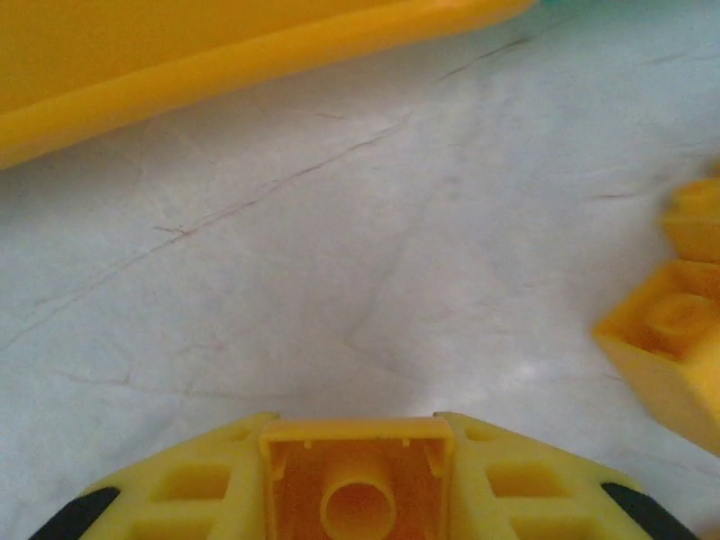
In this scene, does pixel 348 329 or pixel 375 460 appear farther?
pixel 348 329

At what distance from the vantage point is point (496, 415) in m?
0.123

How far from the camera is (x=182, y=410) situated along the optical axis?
11.0cm

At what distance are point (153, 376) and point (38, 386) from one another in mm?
27

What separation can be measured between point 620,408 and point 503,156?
3.20 inches

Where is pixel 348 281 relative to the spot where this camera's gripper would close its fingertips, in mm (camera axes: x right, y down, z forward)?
(-2, -33, 19)

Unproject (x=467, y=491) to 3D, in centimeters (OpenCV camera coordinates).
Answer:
(1.6, 3.1, 6.2)

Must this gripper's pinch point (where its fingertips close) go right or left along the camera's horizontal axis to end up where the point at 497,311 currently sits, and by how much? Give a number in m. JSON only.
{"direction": "right", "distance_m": 0.038}

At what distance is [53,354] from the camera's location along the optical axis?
0.105 meters

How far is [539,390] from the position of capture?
0.123 metres

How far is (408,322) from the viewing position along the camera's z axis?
0.380 feet

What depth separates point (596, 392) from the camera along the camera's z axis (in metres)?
0.126

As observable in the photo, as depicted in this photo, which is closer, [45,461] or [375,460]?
[375,460]

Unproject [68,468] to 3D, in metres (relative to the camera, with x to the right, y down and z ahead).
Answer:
(-0.071, 0.049, 0.108)

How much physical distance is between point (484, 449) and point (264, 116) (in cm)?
8.5

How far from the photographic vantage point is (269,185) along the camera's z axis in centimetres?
10.7

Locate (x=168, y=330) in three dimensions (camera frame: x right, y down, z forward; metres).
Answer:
(-0.045, 0.014, 0.108)

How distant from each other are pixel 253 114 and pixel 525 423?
11.0 cm

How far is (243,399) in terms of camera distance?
112mm

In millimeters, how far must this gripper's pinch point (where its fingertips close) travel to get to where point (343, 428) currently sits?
18

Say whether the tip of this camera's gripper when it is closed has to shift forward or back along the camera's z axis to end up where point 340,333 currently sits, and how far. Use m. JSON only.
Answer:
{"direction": "forward", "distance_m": 0.021}

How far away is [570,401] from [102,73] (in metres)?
0.134

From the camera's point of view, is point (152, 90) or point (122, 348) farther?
point (122, 348)

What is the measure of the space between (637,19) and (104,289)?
151mm

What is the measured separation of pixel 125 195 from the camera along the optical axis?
102 mm
